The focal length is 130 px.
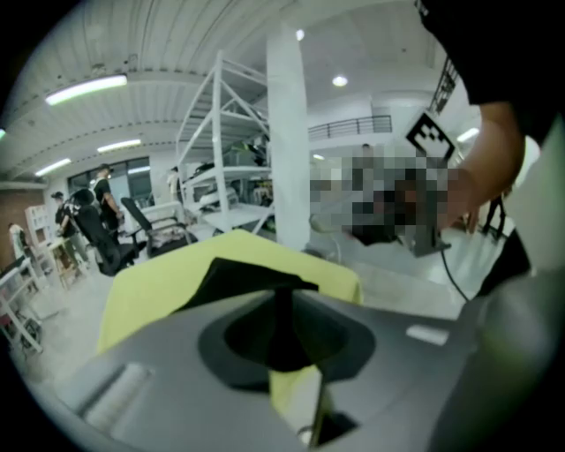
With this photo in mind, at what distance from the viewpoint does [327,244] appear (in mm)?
1288

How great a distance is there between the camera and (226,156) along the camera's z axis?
1029 millimetres

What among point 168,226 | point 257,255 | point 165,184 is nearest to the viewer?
point 257,255

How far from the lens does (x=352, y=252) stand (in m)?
1.148

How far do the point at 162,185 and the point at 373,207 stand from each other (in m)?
5.852

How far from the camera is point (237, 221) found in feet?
3.485

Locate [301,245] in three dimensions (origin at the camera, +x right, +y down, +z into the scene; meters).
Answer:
(0.176, 0.191, 1.272)

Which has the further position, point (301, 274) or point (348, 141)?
point (348, 141)

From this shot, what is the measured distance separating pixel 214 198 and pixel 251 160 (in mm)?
600

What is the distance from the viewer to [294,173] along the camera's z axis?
3.289 feet

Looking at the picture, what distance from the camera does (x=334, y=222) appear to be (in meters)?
0.137

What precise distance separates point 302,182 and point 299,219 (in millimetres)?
321

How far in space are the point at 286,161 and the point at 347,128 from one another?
658.6 centimetres

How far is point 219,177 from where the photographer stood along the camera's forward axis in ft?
2.639

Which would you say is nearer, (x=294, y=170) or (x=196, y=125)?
(x=294, y=170)

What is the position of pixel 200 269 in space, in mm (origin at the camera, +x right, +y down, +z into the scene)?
(-274, 145, 389)

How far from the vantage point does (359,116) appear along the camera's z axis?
455.7 cm

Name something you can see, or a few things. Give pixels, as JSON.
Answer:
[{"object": "black bag", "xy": [247, 270]}]
